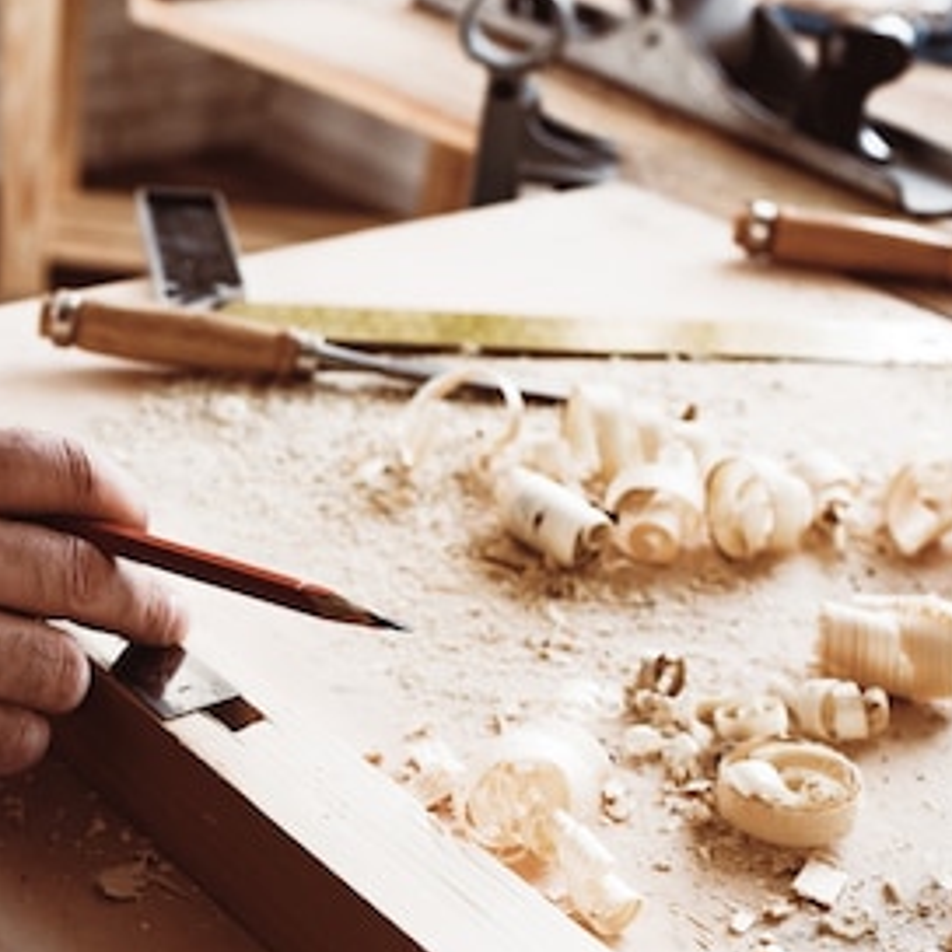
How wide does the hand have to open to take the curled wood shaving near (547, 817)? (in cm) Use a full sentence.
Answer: The real-world width of the curled wood shaving near (547, 817) is close to 2.8cm.
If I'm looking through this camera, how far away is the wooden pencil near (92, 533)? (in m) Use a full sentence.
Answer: In camera coordinates, the wooden pencil near (92, 533) has a depth of 0.683m.
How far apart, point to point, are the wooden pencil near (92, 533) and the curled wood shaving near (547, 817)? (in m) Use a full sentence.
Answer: The straight-line distance between the wooden pencil near (92, 533) and the curled wood shaving near (547, 817) is 0.112m.
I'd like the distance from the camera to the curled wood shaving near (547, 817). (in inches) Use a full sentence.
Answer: The curled wood shaving near (547, 817) lies at roughly 26.7in from the camera.
